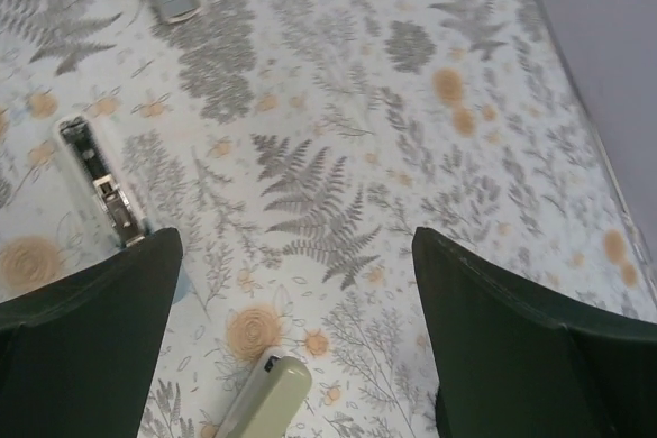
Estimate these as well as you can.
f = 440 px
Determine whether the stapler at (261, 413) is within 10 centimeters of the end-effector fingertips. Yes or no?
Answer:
no
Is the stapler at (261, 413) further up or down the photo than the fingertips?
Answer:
down
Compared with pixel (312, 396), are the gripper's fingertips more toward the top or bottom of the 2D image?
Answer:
top
